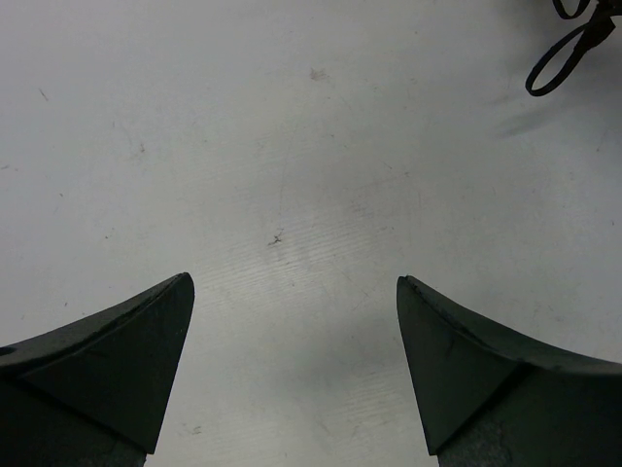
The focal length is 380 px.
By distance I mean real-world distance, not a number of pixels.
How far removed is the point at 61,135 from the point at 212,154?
167 mm

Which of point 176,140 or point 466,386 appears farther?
point 176,140

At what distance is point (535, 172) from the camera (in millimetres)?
350

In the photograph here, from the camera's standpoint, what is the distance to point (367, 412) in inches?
13.11

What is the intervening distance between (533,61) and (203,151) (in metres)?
0.333

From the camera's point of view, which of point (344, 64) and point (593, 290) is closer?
point (593, 290)

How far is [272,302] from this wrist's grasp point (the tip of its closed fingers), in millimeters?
211

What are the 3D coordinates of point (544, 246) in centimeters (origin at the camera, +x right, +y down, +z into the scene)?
(21.1, 0.8, 33.9)

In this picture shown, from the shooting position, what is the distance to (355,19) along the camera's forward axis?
0.387 meters

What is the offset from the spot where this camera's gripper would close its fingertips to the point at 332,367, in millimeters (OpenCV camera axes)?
(26, 98, 192)

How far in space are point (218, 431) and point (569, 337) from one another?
0.320 meters

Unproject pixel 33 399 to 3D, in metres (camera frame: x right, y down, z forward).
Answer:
(-0.046, 0.027, 0.064)

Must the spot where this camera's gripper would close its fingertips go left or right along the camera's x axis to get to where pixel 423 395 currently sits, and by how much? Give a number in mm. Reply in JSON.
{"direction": "right", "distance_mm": 40}

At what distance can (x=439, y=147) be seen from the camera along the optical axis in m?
0.361

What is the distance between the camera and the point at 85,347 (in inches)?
3.08

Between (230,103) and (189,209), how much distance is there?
0.115 m

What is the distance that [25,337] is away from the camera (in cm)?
37.0

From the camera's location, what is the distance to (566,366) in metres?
0.065

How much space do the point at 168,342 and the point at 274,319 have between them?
9.13 inches

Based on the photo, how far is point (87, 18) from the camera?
1.367ft

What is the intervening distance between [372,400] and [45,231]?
0.360m

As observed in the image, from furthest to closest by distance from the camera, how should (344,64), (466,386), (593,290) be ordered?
(344,64)
(593,290)
(466,386)

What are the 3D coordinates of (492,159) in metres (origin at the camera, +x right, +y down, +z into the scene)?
(0.171, -0.073, 0.355)

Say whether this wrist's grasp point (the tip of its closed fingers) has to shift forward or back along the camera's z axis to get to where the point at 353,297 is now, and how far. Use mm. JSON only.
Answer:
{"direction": "forward", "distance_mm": 199}

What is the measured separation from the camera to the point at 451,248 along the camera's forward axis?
34.6 centimetres

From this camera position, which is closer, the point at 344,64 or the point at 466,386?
the point at 466,386

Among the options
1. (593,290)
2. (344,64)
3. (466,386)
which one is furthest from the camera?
(344,64)
